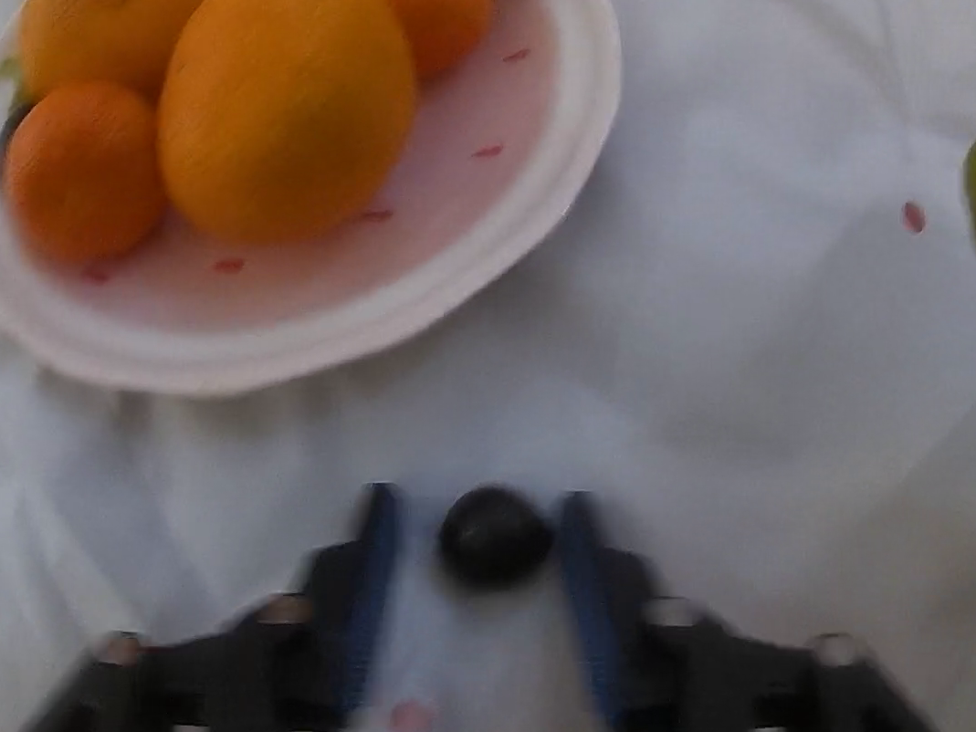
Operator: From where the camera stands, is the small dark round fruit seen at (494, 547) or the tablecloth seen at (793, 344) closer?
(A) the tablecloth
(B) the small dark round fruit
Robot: (B) the small dark round fruit
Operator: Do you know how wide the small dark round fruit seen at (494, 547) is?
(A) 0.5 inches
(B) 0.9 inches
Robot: (B) 0.9 inches
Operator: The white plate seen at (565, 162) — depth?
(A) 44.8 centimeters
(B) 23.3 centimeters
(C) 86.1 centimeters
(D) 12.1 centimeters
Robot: (D) 12.1 centimeters
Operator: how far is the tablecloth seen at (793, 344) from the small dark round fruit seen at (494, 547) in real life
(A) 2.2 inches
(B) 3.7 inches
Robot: (B) 3.7 inches
